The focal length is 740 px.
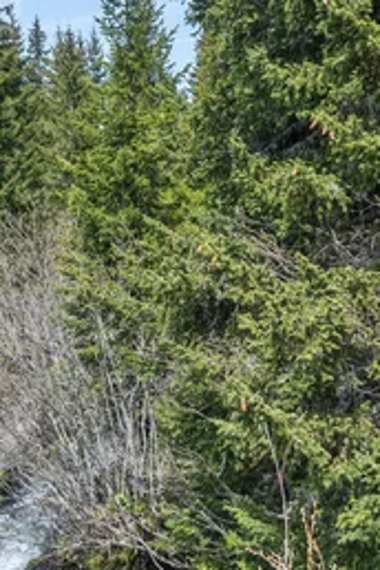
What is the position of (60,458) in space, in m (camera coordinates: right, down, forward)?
(-1.47, 1.97, 8.40)

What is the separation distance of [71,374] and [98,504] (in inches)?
67.3

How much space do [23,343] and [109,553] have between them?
3421mm

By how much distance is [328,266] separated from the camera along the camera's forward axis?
620 cm

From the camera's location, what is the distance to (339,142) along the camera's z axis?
18.4ft

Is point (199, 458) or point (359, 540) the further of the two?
point (199, 458)

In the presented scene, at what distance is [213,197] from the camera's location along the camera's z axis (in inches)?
269

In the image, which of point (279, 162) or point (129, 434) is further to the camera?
point (129, 434)

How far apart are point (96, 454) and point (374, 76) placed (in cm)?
492

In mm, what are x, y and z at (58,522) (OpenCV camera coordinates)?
(-1504, 2703, 8446)

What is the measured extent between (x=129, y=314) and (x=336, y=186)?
91.3 inches

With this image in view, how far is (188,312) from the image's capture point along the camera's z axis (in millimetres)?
6346

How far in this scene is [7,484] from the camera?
10692 millimetres

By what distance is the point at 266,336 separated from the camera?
5.46m

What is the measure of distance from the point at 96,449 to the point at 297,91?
4.52 meters

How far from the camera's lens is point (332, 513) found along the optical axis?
5.45 metres

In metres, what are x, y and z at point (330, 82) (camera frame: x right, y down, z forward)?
(1.06, -1.54, 5.72)

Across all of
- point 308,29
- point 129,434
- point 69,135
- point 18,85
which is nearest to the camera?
point 308,29

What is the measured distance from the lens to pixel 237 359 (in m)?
5.77

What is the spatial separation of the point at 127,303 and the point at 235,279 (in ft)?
4.37

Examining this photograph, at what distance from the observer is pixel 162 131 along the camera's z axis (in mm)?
8109

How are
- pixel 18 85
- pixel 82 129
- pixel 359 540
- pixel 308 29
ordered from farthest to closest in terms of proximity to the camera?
pixel 18 85, pixel 82 129, pixel 308 29, pixel 359 540

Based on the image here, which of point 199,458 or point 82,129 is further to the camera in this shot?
point 82,129
